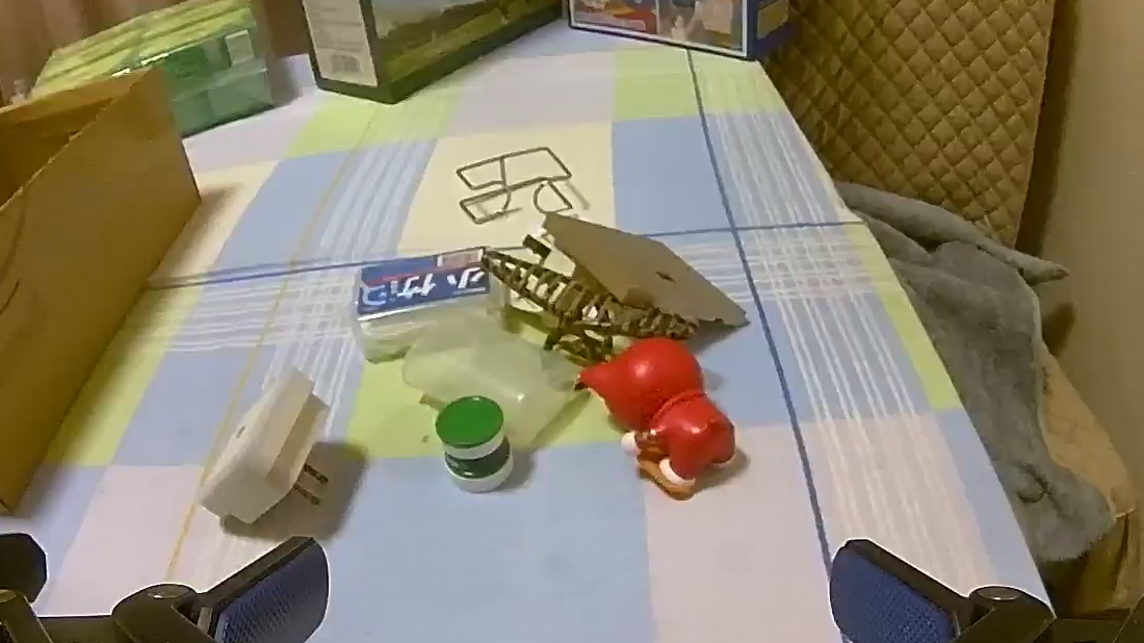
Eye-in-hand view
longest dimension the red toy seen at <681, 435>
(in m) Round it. Physically, the red toy seen at <681, 435> is about 0.06 metres in length.
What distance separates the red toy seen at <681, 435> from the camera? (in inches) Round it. The z-distance from the camera to the red toy seen at <681, 435> is 13 inches.
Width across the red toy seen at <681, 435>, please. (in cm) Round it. The real-world width of the red toy seen at <681, 435> is close to 4 centimetres.
